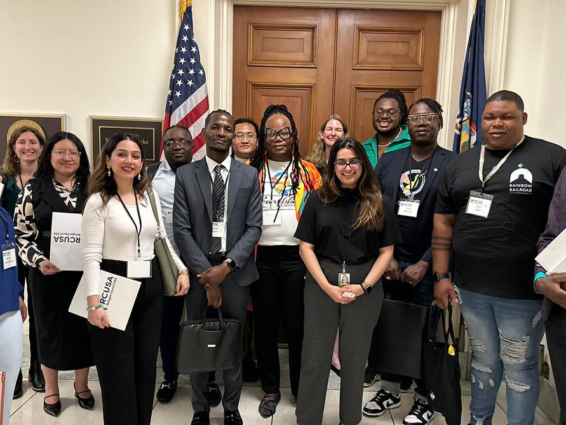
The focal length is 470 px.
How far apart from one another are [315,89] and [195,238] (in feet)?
6.66

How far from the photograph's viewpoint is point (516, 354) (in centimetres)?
229

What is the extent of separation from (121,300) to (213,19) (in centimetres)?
246

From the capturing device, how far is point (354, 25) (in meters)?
4.06

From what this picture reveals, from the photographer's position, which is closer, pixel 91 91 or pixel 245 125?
pixel 245 125

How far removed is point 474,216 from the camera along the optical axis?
7.68ft

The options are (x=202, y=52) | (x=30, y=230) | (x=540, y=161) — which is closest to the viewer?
(x=540, y=161)

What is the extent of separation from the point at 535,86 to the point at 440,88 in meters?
0.72

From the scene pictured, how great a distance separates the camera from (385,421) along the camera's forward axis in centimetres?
290

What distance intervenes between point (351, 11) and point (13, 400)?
12.7 ft

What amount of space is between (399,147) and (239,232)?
1222 mm

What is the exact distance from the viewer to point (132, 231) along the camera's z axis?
223 centimetres

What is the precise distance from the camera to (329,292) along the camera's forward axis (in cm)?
233

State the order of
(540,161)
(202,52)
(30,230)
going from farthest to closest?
(202,52)
(30,230)
(540,161)

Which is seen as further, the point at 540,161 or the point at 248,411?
the point at 248,411

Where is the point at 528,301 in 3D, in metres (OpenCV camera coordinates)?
(1.18, 0.43, 2.23)

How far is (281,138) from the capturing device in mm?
2857

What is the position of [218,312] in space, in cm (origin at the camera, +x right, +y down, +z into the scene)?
(-36, 56, 260)

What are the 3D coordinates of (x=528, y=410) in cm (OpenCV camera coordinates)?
(124, 100, 232)

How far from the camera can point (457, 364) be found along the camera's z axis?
2496 mm

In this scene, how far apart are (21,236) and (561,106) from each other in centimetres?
350

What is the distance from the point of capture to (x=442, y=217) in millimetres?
2556

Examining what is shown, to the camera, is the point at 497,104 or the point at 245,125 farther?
the point at 245,125
